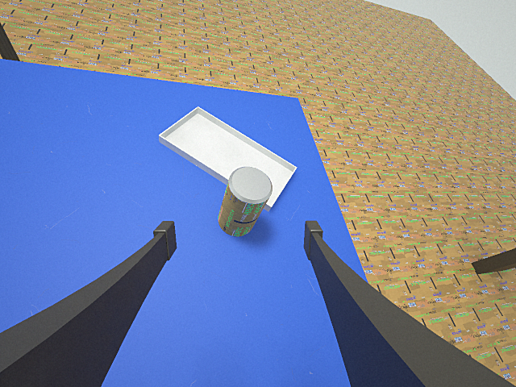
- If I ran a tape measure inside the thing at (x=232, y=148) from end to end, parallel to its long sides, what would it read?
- Approximately 26.0 cm.
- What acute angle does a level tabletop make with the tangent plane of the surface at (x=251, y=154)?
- Approximately 0 deg.
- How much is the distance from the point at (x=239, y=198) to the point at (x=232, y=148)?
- Approximately 23.4 cm.
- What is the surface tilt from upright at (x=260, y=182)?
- Approximately 90 deg.
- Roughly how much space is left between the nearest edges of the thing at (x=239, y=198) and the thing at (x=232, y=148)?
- Approximately 2.3 cm.
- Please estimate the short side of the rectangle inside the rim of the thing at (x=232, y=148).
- Approximately 12.3 cm.
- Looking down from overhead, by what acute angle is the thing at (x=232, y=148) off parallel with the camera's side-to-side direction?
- Approximately 29 deg.
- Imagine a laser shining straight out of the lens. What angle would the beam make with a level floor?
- Approximately 53 deg.
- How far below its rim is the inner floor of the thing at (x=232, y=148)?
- Approximately 1.7 cm.
